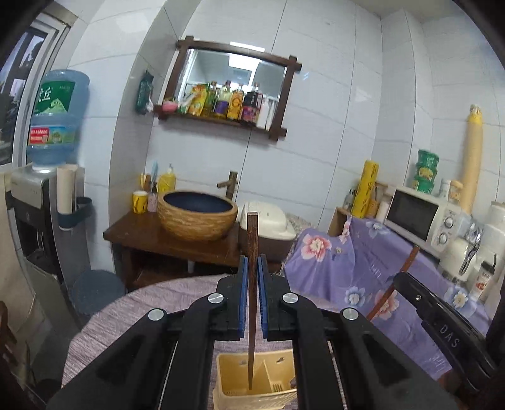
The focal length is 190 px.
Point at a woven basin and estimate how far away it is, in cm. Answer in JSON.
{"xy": [197, 218], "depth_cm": 72.6}
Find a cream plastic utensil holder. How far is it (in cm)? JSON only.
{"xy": [230, 372], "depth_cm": 21.8}
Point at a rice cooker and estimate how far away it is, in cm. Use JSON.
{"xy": [268, 221], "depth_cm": 71.7}
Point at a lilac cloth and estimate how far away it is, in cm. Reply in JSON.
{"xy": [133, 312], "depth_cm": 36.2}
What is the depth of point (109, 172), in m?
0.64
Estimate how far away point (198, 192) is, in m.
1.04
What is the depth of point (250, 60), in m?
0.92
